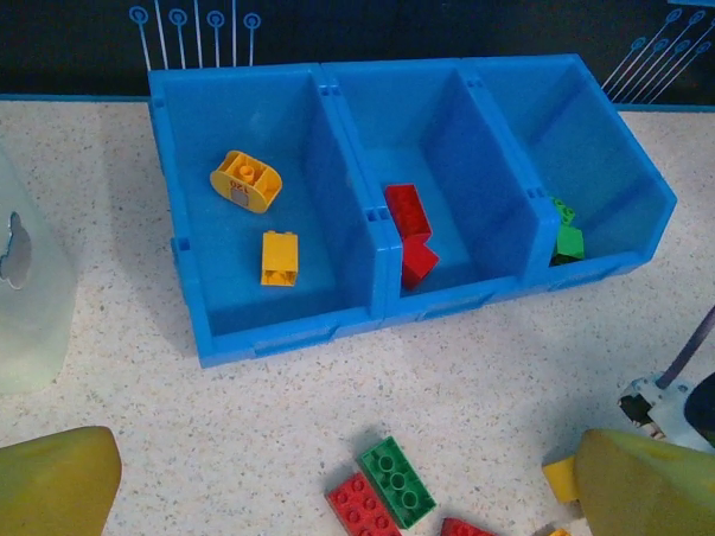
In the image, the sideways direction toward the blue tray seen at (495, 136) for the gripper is right.
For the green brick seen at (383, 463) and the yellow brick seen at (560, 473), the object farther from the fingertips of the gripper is the yellow brick.
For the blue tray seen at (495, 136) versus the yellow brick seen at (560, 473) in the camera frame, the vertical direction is up.
